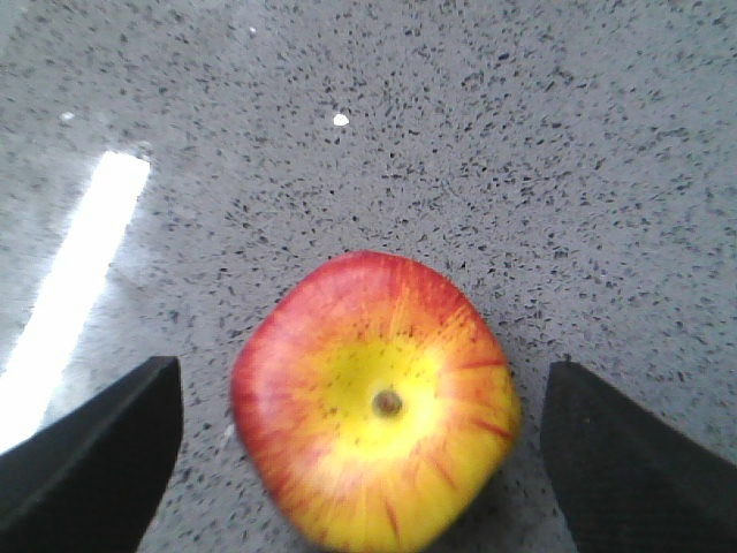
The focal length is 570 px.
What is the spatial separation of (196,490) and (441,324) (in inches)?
3.97

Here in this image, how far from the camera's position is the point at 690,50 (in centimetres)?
22.9

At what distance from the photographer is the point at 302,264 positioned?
19.7 centimetres

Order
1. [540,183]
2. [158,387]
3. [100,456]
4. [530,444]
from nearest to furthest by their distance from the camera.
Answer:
[100,456] → [158,387] → [530,444] → [540,183]

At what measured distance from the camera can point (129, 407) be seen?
92 millimetres

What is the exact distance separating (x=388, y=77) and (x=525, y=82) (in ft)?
0.174

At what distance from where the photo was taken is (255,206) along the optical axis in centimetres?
20.1

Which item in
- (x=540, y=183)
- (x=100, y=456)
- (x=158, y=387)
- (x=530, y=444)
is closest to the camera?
(x=100, y=456)

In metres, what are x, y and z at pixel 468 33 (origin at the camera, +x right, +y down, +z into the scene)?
(0.039, -0.087, 0.225)

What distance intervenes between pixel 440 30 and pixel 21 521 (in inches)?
8.29

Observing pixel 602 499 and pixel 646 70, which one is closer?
pixel 602 499

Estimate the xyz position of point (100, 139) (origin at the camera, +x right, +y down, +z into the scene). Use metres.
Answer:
(-0.095, -0.042, 0.205)

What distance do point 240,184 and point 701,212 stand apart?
6.62 inches

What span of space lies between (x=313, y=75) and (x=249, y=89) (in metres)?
0.025

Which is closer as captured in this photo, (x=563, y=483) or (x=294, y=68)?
(x=563, y=483)

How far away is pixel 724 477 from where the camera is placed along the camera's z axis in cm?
7.2

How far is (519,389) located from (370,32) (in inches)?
5.68

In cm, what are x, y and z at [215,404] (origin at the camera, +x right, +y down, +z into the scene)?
(-4.9, 4.8, 18.4)

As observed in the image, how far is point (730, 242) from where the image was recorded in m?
0.208

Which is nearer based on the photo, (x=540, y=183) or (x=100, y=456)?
(x=100, y=456)

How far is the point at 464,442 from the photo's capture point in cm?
12.3

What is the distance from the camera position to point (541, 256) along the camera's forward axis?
0.203 m

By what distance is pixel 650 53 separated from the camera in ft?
0.745
